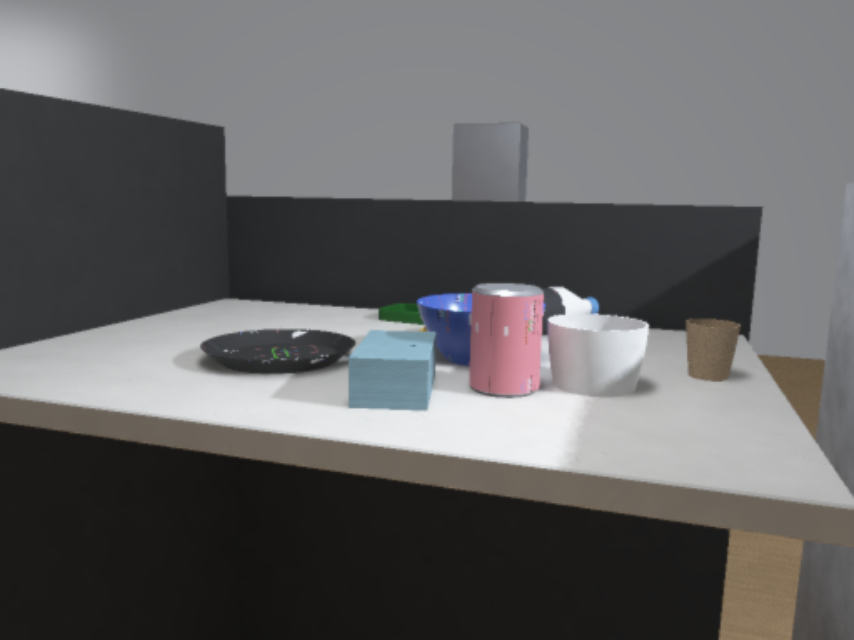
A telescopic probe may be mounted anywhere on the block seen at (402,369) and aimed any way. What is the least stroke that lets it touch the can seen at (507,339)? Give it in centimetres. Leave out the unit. 4
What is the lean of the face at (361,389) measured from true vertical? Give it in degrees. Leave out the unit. 0
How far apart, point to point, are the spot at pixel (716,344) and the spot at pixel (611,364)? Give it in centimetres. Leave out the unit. 16
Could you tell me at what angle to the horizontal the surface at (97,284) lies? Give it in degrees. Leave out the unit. 90
